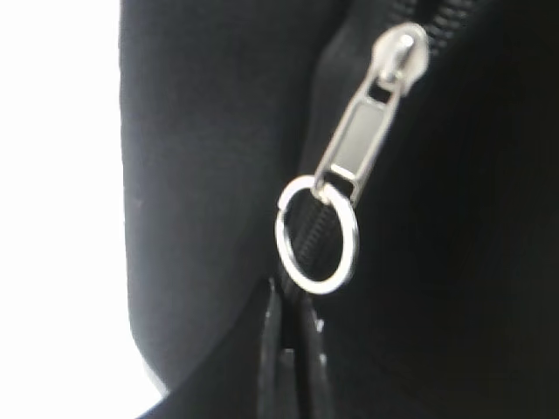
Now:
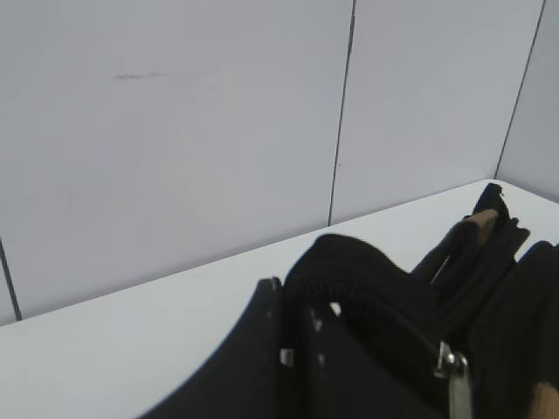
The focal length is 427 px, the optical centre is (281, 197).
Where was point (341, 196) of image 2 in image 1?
out of view
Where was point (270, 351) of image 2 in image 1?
on the gripper
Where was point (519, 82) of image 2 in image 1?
out of view
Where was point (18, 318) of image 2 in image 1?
out of view
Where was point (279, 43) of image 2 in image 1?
out of view
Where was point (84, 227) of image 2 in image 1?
out of view
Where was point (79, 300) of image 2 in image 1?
out of view
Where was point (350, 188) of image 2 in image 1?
out of view
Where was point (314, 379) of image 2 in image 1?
on the gripper
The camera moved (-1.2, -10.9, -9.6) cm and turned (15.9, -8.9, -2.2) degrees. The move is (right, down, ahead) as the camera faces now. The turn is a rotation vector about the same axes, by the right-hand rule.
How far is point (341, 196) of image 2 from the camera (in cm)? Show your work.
In image 1: out of view, so can't triangulate
Estimated depth ≈ 60.5 cm
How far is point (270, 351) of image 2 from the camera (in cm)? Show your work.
In image 1: it moves with the camera, so can't triangulate
Estimated depth ≈ 8.2 cm
